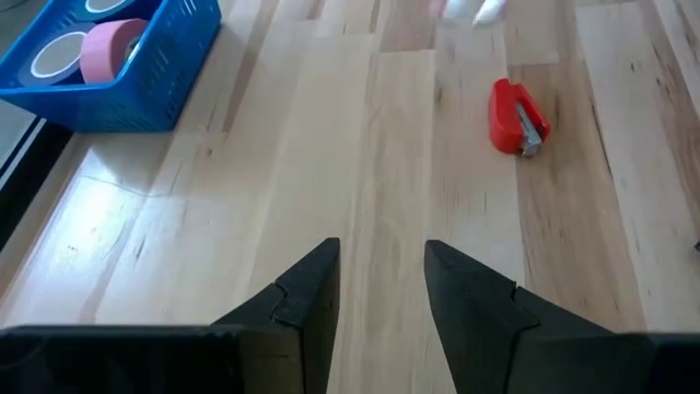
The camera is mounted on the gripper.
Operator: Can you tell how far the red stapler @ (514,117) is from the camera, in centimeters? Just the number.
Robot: 18.6
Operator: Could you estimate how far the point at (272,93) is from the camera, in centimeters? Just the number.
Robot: 25.8
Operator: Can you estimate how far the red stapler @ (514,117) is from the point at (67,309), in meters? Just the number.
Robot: 0.274
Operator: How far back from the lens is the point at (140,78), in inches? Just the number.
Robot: 8.6
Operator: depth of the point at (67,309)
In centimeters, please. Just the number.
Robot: 20.4
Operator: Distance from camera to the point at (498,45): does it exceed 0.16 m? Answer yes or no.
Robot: yes
